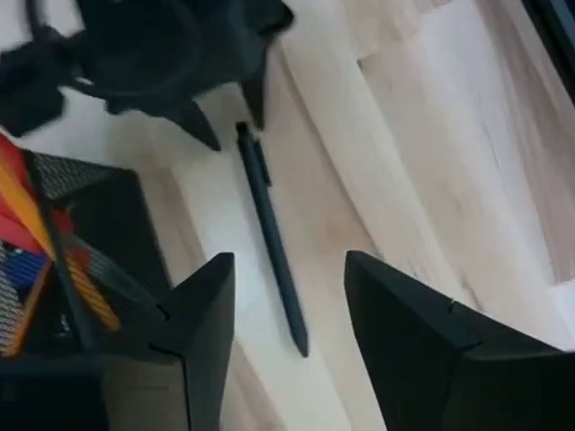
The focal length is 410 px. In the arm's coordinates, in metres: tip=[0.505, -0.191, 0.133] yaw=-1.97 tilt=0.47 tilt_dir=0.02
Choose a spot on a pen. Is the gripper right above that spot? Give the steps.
Pen: pixel (270, 237)
Spot straight below the gripper: (323, 250)
Error right in the picture ≈ -0.032 m
Error up in the picture ≈ 0.008 m
Picture right, in the arm's axes = (cos(yaw), sin(yaw)) = (cos(-1.97), sin(-1.97)) = (-0.389, -0.921)
Picture up, in the arm's axes = (-sin(yaw), cos(yaw)) = (0.921, -0.389)
Move = error right * picture right + error up * picture up = -0.032 * (-0.389, -0.921) + 0.008 * (0.921, -0.389) = (0.020, 0.026) m
Target = tip + move = (0.505, -0.191) + (0.020, 0.026) = (0.525, -0.165) m
Length of the move = sqrt(0.020^2 + 0.026^2) = 0.033 m
Lined up (within 0.02 m)? 0.033 >= 0.02, so no
